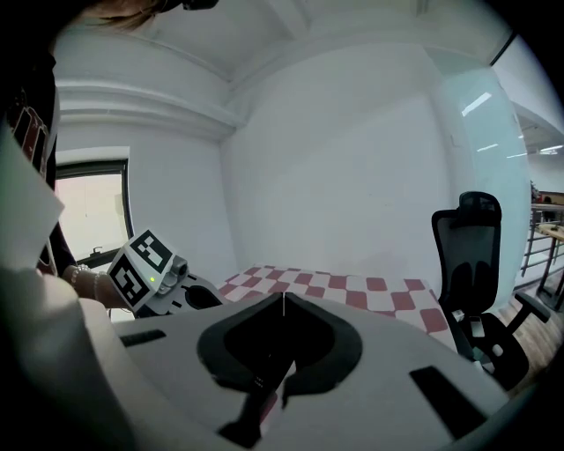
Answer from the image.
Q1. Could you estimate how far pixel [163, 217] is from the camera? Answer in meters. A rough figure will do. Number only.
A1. 1.01

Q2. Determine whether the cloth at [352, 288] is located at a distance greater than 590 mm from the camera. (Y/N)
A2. N

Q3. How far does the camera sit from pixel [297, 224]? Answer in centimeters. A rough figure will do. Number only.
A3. 117

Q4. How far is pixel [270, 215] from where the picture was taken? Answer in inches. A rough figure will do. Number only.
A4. 51

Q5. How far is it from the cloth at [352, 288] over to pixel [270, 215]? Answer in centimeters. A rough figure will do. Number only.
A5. 102

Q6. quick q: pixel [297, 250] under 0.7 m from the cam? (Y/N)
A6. N

